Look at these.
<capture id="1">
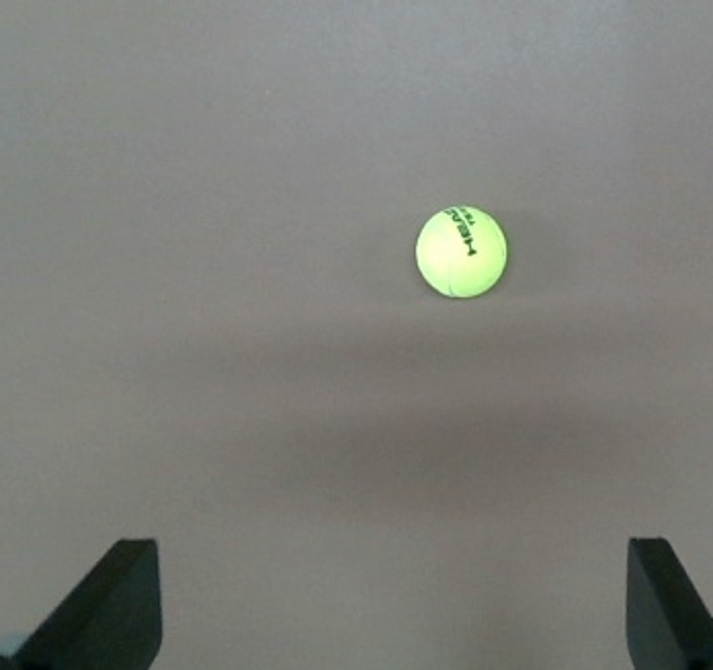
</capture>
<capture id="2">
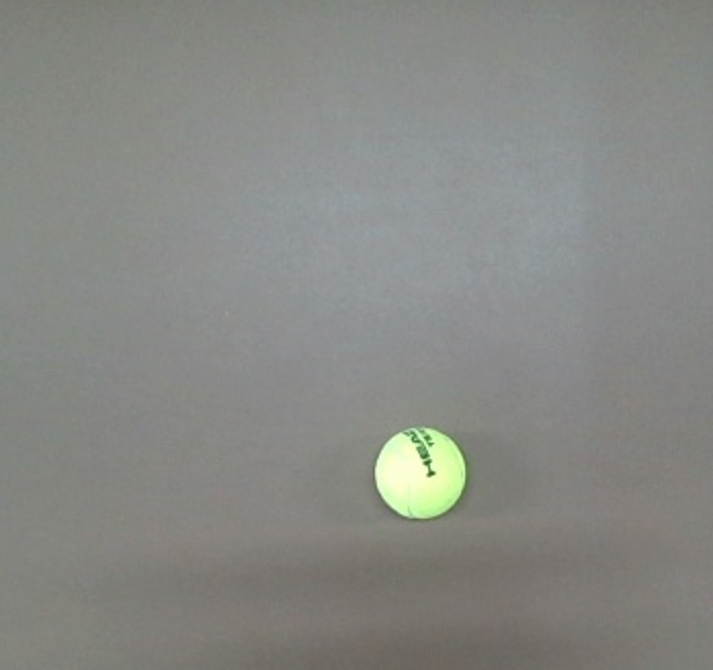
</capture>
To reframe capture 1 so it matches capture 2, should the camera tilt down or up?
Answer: up
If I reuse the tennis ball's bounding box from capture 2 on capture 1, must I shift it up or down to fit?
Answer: up
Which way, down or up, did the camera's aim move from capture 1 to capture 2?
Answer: up
